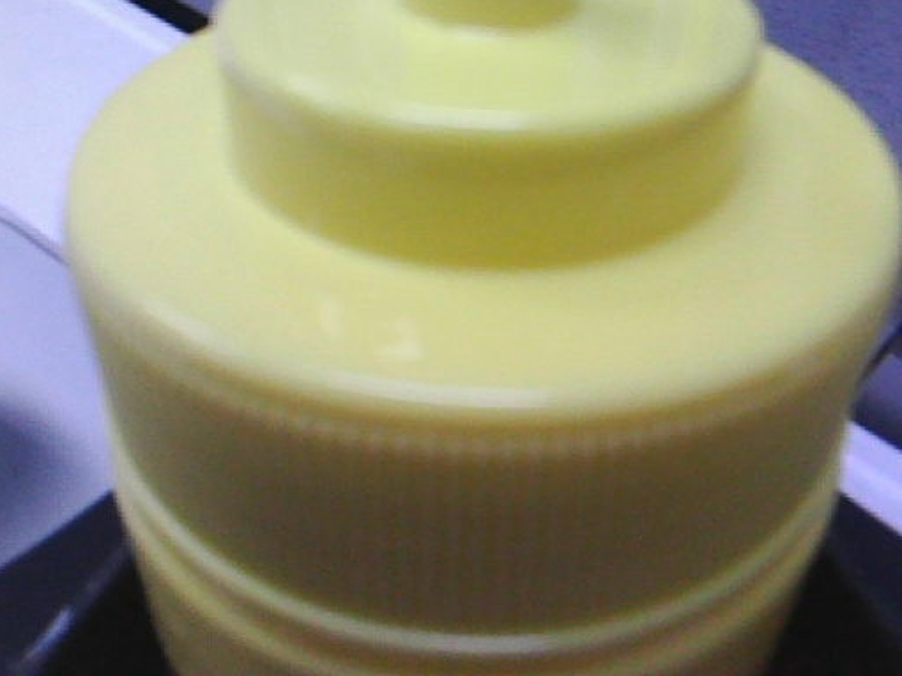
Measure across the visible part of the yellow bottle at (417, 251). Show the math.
Actual size ~ 5.5 cm
Edges: (71, 251), (901, 251)
Size in the image = 901 - 71 = 830 px
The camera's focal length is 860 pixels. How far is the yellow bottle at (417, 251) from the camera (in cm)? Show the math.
Distance from the camera = focal length * actual size / size in the image = 860 * 5.5 / 830 = 5.7 cm
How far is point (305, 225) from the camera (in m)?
0.056
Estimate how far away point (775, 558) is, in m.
0.065
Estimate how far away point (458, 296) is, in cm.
5.2
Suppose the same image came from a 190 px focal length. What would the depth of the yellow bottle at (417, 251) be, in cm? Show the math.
Distance from the camera = focal length * actual size / size in the image = 190 * 5.5 / 830 = 1.3 cm
